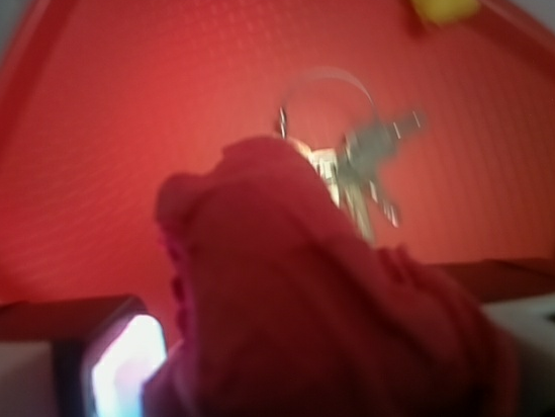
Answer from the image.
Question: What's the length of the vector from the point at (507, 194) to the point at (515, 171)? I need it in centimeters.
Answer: 1.5 centimeters.

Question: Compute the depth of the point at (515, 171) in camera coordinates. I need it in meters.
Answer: 0.200 meters.

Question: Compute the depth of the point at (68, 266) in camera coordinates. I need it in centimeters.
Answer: 19.3 centimeters.

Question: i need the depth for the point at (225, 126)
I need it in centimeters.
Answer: 19.2 centimeters.

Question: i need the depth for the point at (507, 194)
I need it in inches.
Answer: 7.9 inches.

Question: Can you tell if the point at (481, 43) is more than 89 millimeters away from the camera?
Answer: Yes.

